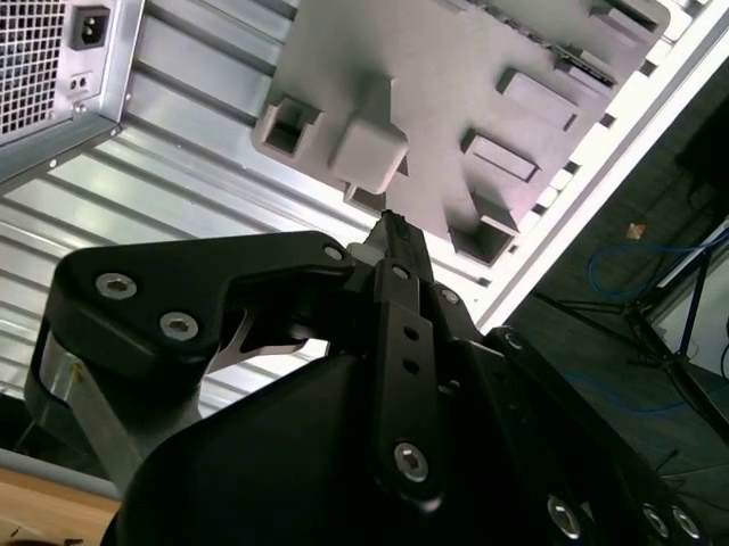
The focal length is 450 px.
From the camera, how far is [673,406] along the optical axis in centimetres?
160.3

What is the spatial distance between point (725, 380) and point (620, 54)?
156.0 cm

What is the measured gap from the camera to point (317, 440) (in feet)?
0.23

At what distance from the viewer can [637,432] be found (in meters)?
1.68

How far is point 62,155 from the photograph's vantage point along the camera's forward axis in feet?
0.90

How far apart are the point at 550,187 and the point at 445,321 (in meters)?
0.28

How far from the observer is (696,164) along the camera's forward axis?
1153mm

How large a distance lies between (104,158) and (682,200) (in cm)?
137.2

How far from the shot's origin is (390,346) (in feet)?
0.29

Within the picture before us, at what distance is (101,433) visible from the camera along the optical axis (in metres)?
0.07

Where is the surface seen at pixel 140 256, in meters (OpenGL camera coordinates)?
(-0.042, 0.002, -0.085)

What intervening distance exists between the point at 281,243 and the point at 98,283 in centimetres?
4.5

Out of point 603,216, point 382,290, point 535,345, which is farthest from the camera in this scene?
point 535,345

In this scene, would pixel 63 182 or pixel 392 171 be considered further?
pixel 63 182

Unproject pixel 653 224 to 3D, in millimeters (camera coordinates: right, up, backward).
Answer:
(811, 125, -1249)

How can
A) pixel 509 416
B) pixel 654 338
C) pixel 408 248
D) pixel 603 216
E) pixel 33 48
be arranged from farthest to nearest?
1. pixel 603 216
2. pixel 654 338
3. pixel 33 48
4. pixel 408 248
5. pixel 509 416

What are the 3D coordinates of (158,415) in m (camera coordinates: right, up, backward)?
(-0.034, -0.024, -0.074)

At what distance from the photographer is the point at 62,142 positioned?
0.28 meters

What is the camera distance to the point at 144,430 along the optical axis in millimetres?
70

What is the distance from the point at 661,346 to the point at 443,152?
42.61 inches

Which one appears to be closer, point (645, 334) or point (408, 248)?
point (408, 248)

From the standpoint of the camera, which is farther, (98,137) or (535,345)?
(535,345)

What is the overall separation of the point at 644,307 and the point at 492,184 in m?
1.19
